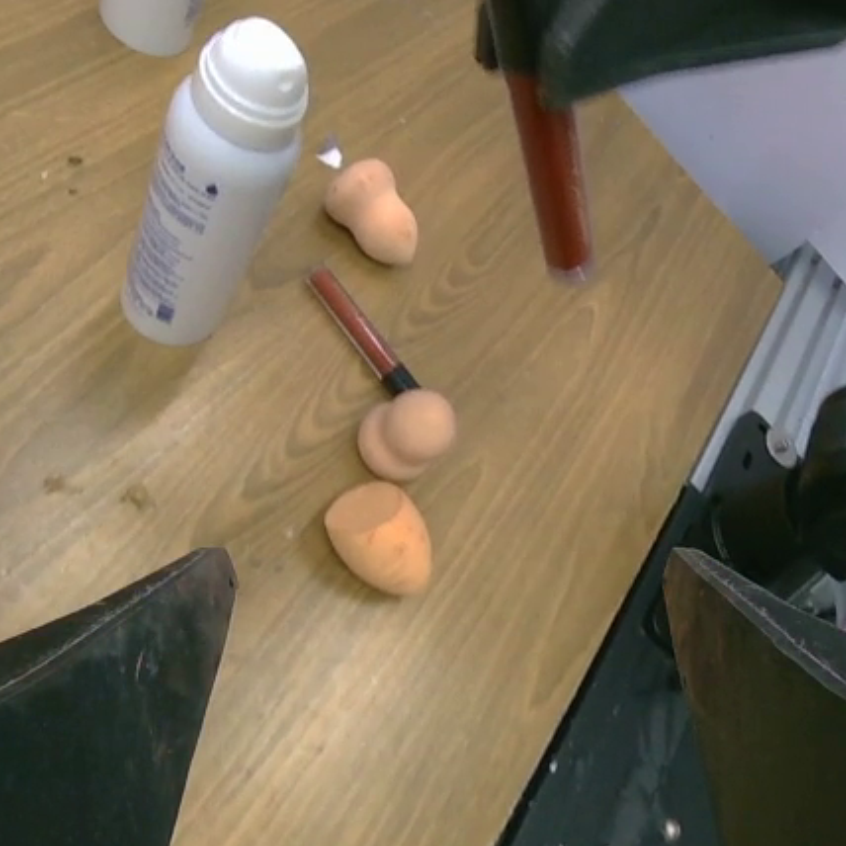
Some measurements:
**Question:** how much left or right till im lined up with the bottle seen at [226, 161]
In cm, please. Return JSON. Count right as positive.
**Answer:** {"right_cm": -7.5}

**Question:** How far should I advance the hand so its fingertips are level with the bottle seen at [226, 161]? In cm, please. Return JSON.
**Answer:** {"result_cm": 15.3}

